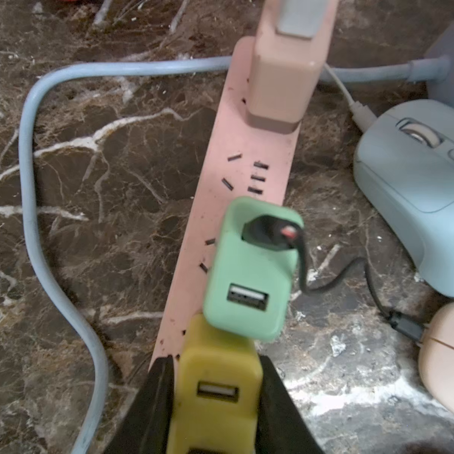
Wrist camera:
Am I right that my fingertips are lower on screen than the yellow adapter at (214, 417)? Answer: No
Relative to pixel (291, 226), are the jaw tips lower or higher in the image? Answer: Lower
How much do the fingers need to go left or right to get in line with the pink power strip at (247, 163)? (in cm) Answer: Right by 1.9cm
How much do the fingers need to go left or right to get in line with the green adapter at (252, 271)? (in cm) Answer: Right by 1.3cm
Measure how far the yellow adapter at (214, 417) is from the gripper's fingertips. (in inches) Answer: 0.9in
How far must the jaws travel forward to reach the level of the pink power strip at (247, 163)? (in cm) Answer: 6.8cm
